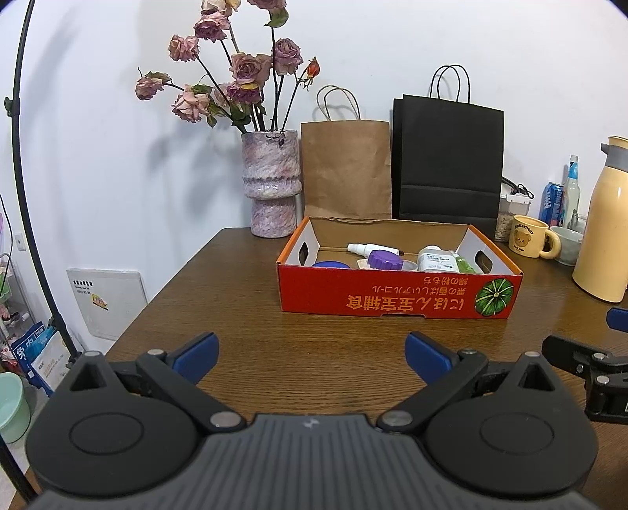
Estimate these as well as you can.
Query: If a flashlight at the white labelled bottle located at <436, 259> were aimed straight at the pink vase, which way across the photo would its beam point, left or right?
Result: Left.
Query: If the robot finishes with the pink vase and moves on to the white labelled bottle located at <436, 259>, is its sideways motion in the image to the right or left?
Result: Right.
